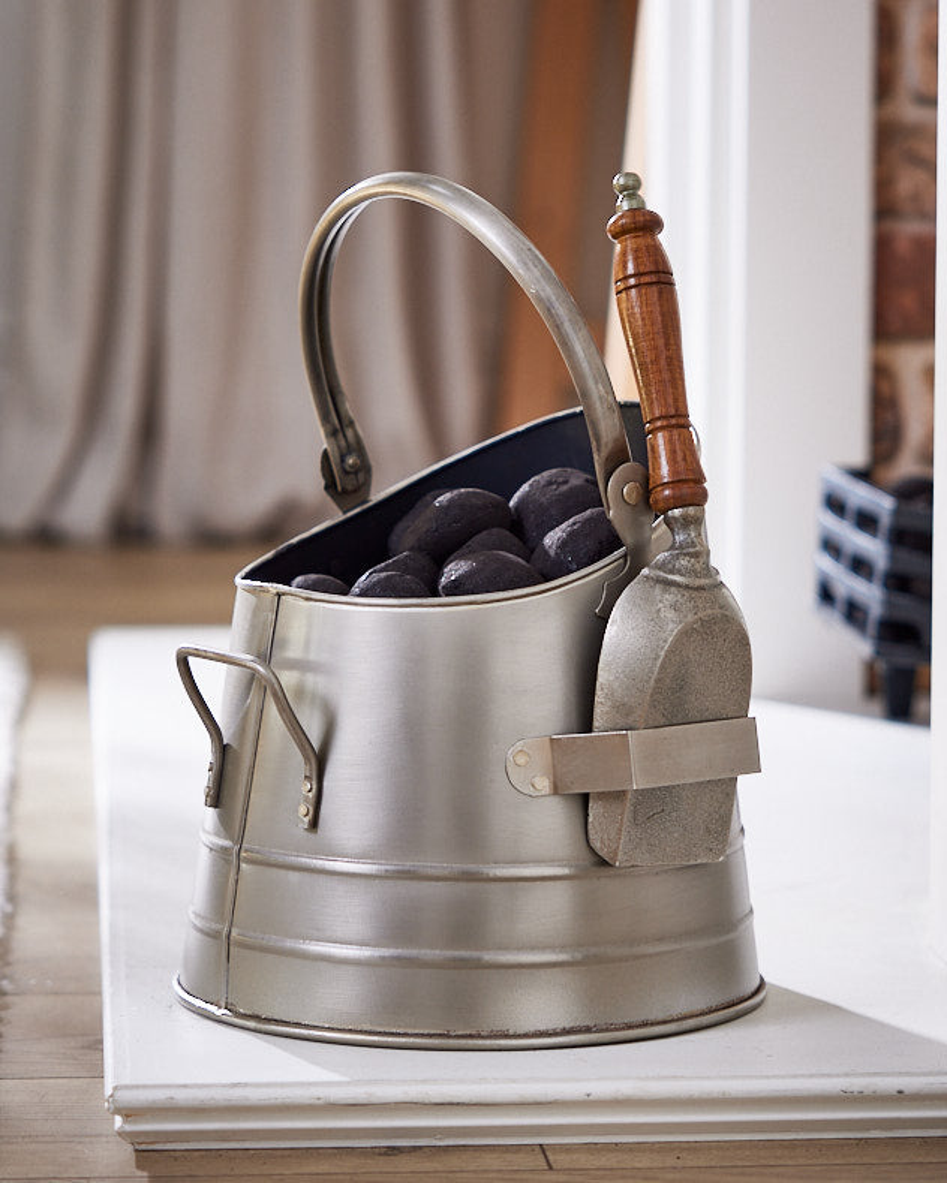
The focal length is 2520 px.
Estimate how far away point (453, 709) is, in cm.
130.3
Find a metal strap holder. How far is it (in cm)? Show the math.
Location: (651, 783)
Edge pixels: (507, 765), (734, 792)
Size in pixels = √((734 − 507)² + (792 − 765)²) = 229 px
Physical size ≈ 11.9 cm
Depth = focal length × physical size ÷ size in pixels = 2520 × 11.9 ÷ 229 = 131.0 cm
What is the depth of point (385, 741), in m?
1.307
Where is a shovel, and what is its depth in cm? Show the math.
Location: (672, 605)
Edge pixels: (630, 174), (684, 863)
Size in pixels = √((684 − 630)² + (863 − 174)²) = 691 px
Physical size ≈ 35.8 cm
Depth = focal length × physical size ÷ size in pixels = 2520 × 35.8 ÷ 691 = 130.6 cm
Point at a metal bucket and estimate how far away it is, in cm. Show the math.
Location: (421, 779)
Edge pixels: (397, 174), (457, 1042)
Size in pixels = √((457 − 397)² + (1042 − 174)²) = 870 px
Physical size ≈ 45.5 cm
Depth = focal length × physical size ÷ size in pixels = 2520 × 45.5 ÷ 870 = 131.8 cm
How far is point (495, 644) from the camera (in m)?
1.304
